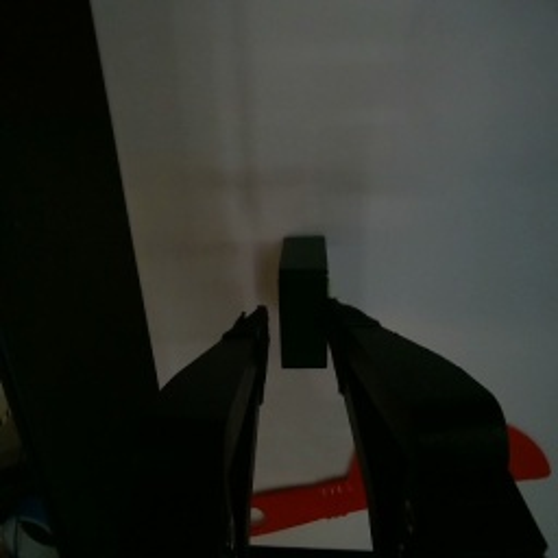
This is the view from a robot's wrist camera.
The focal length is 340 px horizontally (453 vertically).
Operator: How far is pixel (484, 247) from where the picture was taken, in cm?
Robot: 16.5 centimetres
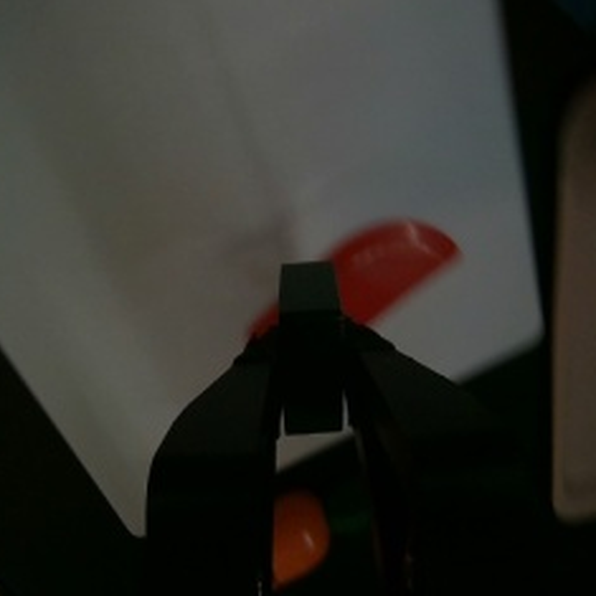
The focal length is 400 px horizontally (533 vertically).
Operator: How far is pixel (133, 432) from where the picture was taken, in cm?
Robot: 22.5 centimetres
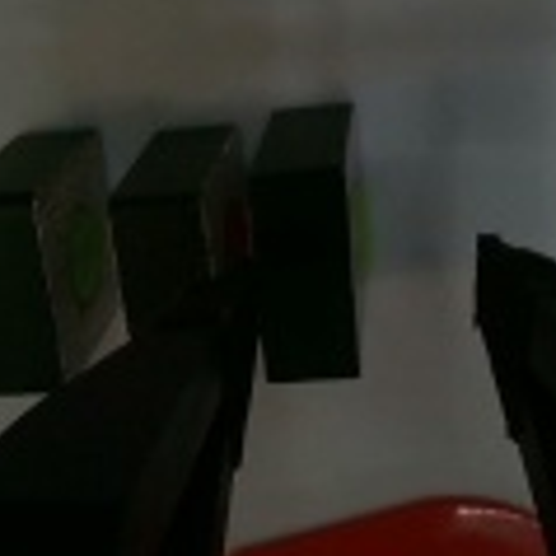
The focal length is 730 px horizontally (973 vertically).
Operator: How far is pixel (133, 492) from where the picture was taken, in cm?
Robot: 7.8 centimetres
